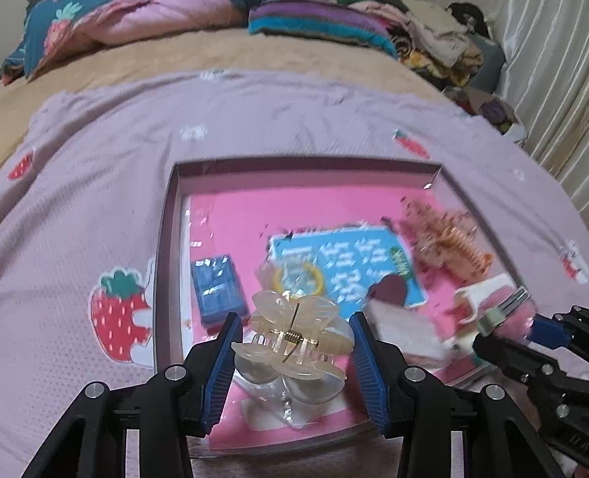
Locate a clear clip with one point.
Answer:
(292,365)

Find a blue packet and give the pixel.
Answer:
[219, 290]

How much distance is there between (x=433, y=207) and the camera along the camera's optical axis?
0.30 m

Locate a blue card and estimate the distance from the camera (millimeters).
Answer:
[354, 268], 225 millimeters

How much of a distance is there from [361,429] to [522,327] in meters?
0.11

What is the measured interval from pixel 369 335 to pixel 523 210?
422 millimetres

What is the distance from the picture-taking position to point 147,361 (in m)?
0.16

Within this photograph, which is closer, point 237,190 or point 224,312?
point 224,312

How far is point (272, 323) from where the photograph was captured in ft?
0.32

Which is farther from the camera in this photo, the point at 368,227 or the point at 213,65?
the point at 213,65

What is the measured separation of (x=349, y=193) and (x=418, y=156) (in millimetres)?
164

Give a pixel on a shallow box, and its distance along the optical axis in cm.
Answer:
(166, 254), 18.2 cm

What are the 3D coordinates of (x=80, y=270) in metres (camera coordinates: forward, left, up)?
(0.177, 0.172, -0.023)

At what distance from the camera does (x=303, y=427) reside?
0.14 meters

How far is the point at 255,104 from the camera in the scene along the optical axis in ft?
1.25

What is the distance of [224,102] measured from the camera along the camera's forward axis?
372 mm

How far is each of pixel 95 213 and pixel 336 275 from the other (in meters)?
0.22

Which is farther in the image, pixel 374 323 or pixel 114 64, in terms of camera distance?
pixel 114 64

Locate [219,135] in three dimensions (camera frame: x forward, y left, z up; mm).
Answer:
(313, 89, 124)

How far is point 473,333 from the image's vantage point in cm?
20.2

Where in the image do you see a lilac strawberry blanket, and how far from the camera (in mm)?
(66, 236), 191 mm

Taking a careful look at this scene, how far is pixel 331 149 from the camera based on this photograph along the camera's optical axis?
1.092 feet
